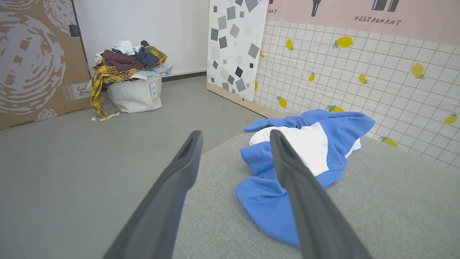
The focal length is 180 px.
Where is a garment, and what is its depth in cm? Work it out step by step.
Position in the image: (123, 45)
Edge pixels: (113, 48), (133, 48)
Span in pixels = 133 - 113 = 20 px
Actual span ≈ 12.7 cm
Distance from the camera = focal length * actual span / span in pixels = 180 * 12.7 / 20 = 114.3 cm
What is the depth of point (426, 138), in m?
0.730
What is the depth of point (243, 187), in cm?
26.7
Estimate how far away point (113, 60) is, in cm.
102.8
